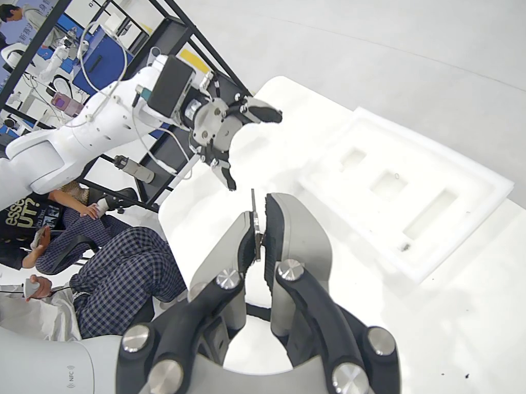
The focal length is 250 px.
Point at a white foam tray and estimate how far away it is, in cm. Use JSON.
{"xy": [412, 195], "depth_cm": 40.6}
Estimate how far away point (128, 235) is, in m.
1.029
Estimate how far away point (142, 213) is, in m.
2.013
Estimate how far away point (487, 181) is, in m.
0.349
